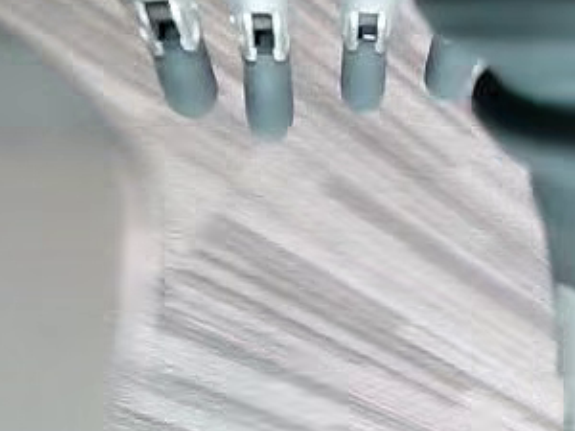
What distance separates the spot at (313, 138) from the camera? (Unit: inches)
24.2
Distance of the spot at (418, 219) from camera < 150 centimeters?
Yes
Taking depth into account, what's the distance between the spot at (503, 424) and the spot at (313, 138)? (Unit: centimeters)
46.6
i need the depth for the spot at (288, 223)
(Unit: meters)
0.610
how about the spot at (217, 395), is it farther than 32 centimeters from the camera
Yes
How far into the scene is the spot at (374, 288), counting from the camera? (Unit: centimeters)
65.3
